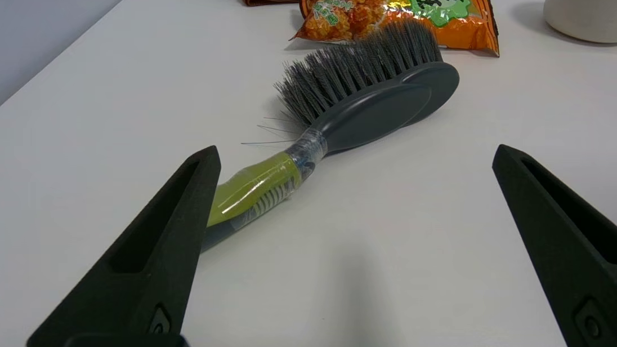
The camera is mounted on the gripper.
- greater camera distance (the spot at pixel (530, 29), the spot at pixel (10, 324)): the spot at pixel (530, 29)
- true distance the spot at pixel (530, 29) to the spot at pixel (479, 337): 39.3 cm
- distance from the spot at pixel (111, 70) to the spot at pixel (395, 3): 28.2 cm
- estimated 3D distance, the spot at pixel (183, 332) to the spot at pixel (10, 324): 8.4 cm
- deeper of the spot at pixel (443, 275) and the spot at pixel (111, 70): the spot at pixel (111, 70)
